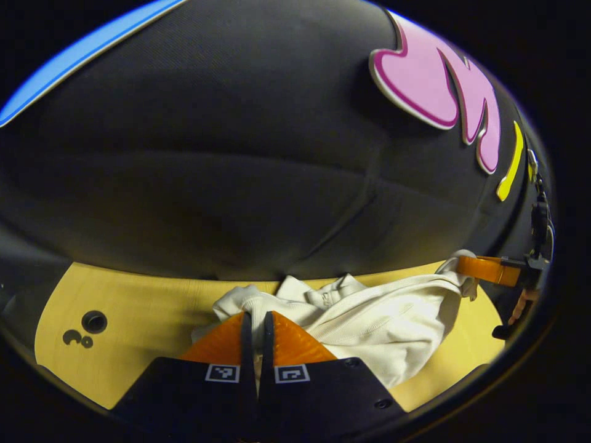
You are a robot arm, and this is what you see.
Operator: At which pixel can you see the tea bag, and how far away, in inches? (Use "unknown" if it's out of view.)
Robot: unknown
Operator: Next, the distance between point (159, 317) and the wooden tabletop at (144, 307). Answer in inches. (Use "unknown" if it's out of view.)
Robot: 1.3 in
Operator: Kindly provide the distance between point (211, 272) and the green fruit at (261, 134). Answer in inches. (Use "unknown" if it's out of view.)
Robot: unknown
